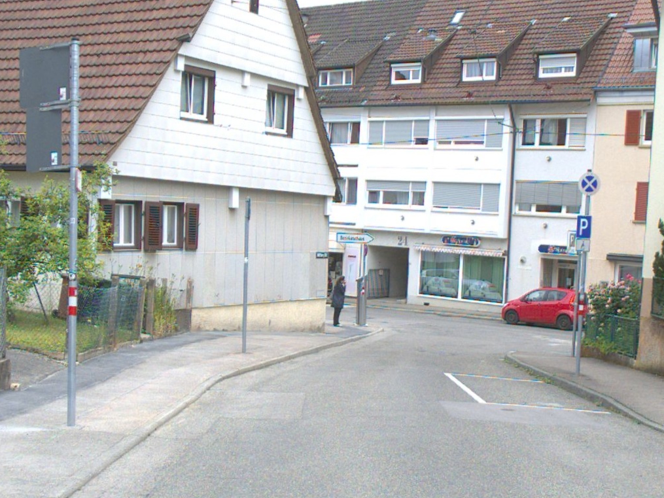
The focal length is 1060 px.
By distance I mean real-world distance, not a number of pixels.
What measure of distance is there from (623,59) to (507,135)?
5.70 meters

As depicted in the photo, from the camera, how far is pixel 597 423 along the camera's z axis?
13384 mm

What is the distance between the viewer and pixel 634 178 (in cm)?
4408

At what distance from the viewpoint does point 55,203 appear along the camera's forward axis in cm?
1932

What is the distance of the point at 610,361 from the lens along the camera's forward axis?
2383 centimetres

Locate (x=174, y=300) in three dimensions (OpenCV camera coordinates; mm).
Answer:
(-3672, 1144, 24545)

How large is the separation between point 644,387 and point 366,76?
37818 millimetres

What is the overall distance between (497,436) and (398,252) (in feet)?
143

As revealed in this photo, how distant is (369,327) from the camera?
37564 millimetres

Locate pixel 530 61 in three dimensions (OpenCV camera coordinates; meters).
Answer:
(8.98, -8.09, 48.40)

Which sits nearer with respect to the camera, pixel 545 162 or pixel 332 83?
pixel 545 162

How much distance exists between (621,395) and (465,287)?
33.1 meters

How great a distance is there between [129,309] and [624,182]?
97.5ft

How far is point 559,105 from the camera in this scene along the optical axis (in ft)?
152

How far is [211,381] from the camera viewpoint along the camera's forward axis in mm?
15997

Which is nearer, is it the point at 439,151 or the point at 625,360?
the point at 625,360

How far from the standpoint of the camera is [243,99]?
86.4ft

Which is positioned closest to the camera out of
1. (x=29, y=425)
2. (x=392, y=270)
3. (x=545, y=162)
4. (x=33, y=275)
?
(x=29, y=425)

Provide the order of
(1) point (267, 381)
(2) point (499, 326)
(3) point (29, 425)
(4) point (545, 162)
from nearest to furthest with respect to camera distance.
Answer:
(3) point (29, 425) → (1) point (267, 381) → (2) point (499, 326) → (4) point (545, 162)

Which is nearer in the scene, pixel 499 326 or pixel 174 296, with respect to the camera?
pixel 174 296

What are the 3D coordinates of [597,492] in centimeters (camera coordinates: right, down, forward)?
(211, 185, 840)

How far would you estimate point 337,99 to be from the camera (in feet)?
176

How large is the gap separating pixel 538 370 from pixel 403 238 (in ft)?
98.4
